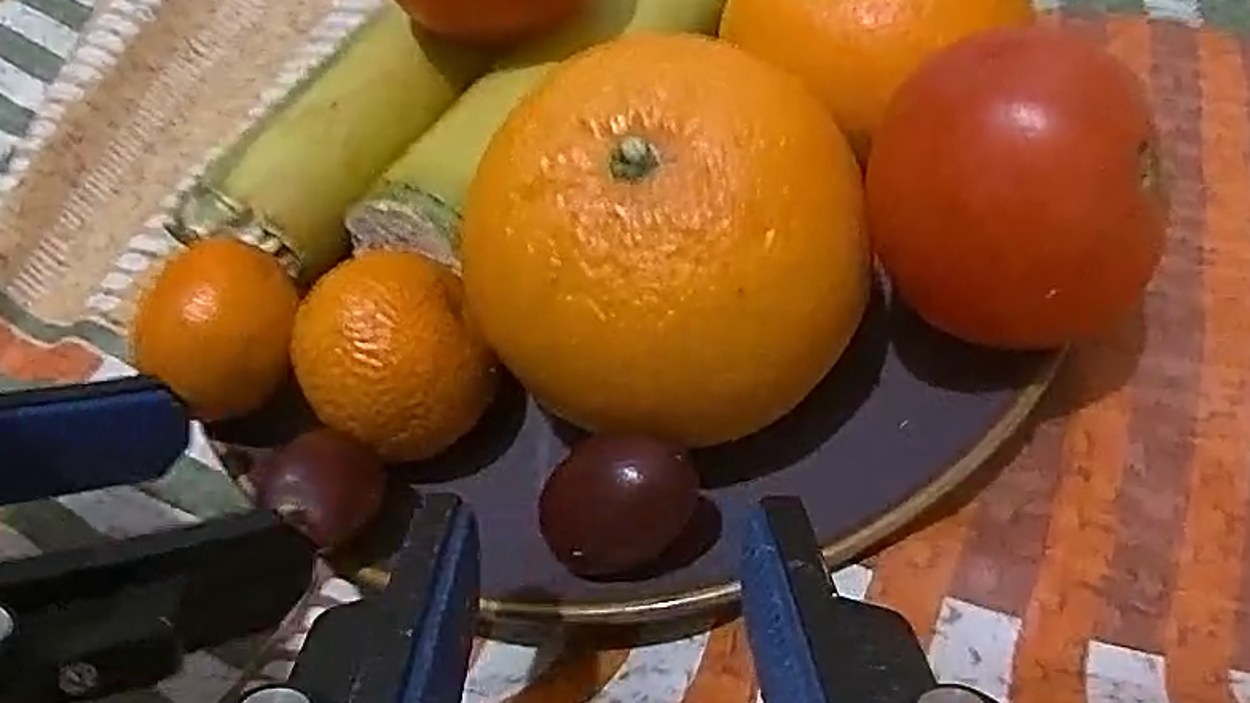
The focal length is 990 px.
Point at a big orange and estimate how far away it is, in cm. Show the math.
Location: (660, 222)
Opposite edges: (526, 386), (814, 98)
Size in the image = √((814 − 526)² + (386 − 98)²) = 407 px
Real size ≈ 6.2 cm
Depth = focal length × real size ÷ size in the image = 990 × 6.2 ÷ 407 = 15.1 cm
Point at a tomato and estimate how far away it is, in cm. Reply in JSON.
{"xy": [1014, 158], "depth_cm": 12.8}
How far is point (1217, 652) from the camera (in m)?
0.121
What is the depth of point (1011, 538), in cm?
13.9
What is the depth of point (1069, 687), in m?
0.119
